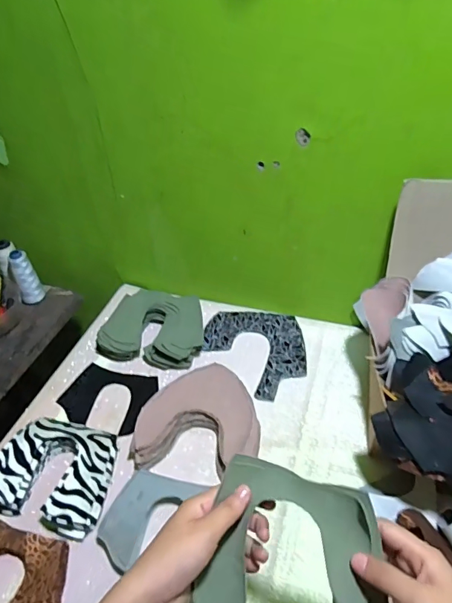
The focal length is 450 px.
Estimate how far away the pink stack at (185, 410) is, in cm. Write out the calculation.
Edge pixels: (134, 426), (260, 426)
True size ≈ 18.7 cm
Size in the image = 260 - 134 = 126 px
Distance from the camera = focal length × true size / size in the image = 450 × 18.7 / 126 = 66.8 cm
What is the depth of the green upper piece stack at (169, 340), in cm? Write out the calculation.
Edge pixels: (98, 331), (203, 331)
True size ≈ 18.7 cm
Size in the image = 203 - 98 = 105 px
Distance from the camera = focal length × true size / size in the image = 450 × 18.7 / 105 = 80.1 cm
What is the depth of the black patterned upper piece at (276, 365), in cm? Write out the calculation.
Edge pixels: (201, 349), (305, 349)
True size ≈ 17.9 cm
Size in the image = 305 - 201 = 104 px
Distance from the camera = focal length × true size / size in the image = 450 × 17.9 / 104 = 77.5 cm
